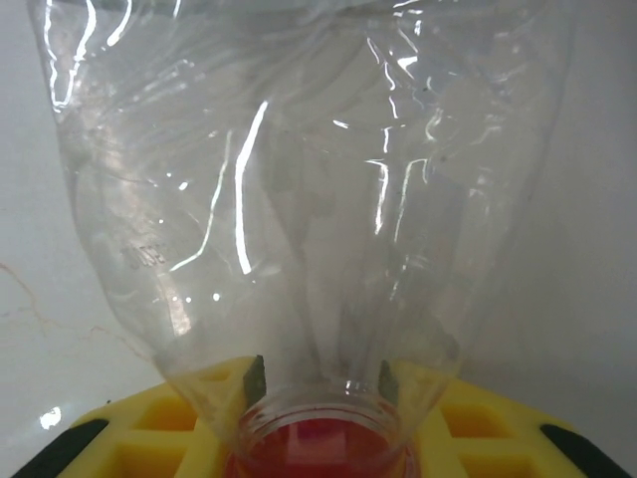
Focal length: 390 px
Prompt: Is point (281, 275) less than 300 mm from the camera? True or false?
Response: True.

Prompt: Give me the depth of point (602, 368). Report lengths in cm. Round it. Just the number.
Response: 9

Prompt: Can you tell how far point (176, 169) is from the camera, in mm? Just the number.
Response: 107

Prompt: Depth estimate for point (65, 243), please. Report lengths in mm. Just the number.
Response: 104

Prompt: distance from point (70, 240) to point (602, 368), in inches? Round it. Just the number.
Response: 5

